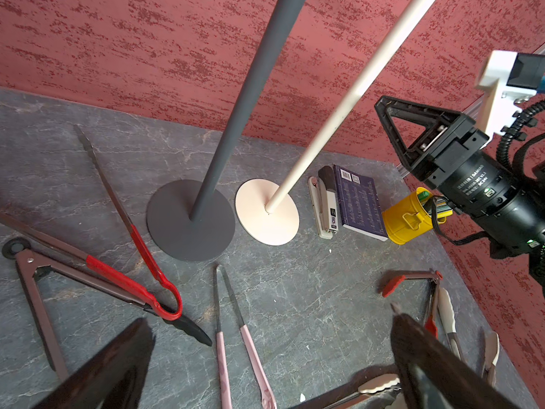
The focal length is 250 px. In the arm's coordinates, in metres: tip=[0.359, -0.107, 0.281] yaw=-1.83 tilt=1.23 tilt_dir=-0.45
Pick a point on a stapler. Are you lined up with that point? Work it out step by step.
Stapler: pixel (326, 211)
Spot straight below the gripper: (164, 386)
Error right in the picture ≈ 0.244 m
Error up in the picture ≈ 0.280 m
Picture right, in the arm's axes = (cos(yaw), sin(yaw)) = (cos(-1.83), sin(-1.83)) = (-0.256, -0.967)
Picture up, in the arm's axes = (-sin(yaw), cos(yaw)) = (0.967, -0.256)
Move = error right × picture right + error up × picture up = 0.244 × (-0.256, -0.967) + 0.280 × (0.967, -0.256) = (0.208, -0.308) m
Target = tip + move = (0.359, -0.107) + (0.208, -0.308) = (0.567, -0.415) m
Length of the move = √(0.208² + (-0.308)²) = 0.372 m
Lined up (within 0.02 m)? 0.372 ≥ 0.02, so no
